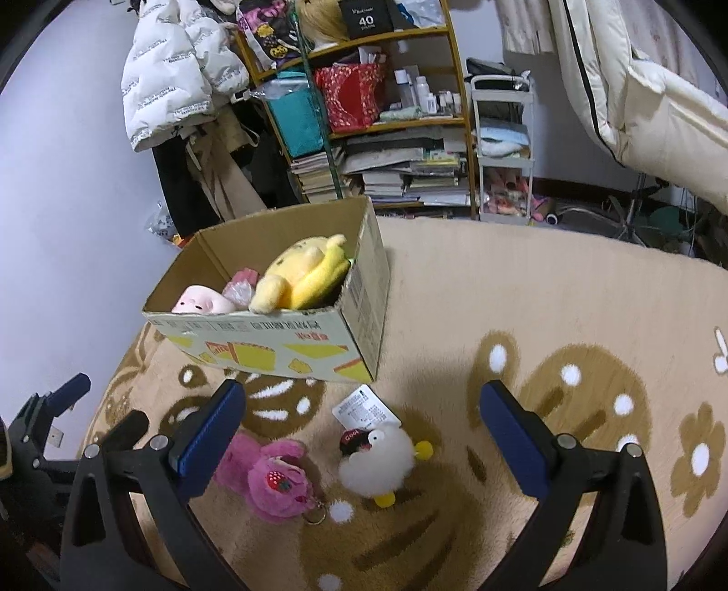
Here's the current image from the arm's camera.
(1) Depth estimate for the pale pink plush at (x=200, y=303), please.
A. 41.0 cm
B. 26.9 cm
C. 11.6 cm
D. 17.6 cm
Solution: B.
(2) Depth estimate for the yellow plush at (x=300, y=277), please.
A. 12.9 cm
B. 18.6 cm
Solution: B.
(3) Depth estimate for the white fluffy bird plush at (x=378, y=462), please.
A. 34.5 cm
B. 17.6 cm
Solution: B.
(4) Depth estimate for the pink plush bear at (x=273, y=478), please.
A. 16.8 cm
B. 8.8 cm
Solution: A.
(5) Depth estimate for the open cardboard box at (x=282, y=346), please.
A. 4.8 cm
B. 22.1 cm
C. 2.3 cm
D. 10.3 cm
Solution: B.
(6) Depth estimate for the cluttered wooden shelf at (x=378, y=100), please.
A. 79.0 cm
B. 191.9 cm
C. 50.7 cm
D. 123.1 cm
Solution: A.
